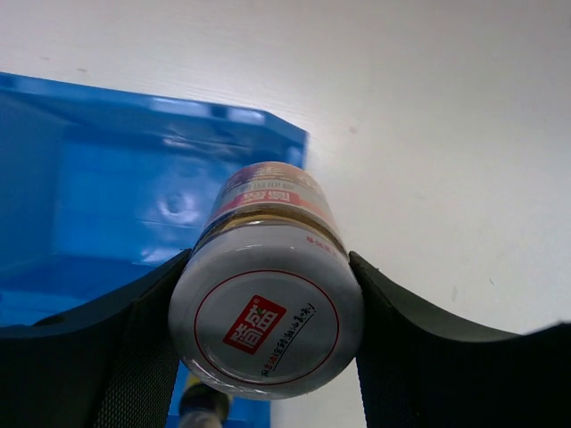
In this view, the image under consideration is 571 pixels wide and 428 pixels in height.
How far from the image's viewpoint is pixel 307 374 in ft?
0.359

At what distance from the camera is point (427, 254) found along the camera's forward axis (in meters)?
0.365

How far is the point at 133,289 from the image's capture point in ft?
0.324

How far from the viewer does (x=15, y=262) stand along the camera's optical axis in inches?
11.12

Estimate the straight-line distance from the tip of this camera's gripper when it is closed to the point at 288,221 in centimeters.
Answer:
4.9

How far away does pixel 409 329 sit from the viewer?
7.2 centimetres

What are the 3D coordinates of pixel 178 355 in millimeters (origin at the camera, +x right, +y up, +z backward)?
(-33, -43, -109)

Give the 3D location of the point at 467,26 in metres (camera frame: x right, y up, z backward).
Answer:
(0.183, 0.195, -0.348)

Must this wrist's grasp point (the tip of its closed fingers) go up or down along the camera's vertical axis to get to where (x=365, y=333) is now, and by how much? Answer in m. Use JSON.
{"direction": "down", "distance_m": 0.019}

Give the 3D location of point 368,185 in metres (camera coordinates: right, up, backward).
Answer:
(0.084, 0.035, -0.355)

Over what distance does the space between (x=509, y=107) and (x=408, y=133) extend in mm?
112

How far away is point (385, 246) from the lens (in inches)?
14.21

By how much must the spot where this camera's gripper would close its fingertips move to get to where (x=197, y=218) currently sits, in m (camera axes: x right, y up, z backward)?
(-0.080, 0.017, -0.193)

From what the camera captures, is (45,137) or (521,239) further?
(521,239)

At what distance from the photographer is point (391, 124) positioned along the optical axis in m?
0.351

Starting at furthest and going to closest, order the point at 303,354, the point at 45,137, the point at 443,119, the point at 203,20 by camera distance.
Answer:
1. the point at 443,119
2. the point at 203,20
3. the point at 45,137
4. the point at 303,354

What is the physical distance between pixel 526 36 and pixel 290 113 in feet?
0.840

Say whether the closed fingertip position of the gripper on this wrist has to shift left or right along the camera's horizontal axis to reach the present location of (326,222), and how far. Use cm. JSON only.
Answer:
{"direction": "right", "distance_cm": 2.1}

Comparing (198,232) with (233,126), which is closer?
(233,126)

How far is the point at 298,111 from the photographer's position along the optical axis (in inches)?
13.51

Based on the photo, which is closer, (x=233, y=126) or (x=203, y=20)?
(x=233, y=126)

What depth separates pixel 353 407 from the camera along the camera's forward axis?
1.221ft

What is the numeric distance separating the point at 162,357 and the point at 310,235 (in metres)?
0.059

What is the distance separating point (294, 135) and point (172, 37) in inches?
6.57

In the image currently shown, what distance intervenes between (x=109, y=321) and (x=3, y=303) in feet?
0.710

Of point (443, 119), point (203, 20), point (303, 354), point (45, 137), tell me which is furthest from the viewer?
point (443, 119)

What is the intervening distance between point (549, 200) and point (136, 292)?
0.426 meters
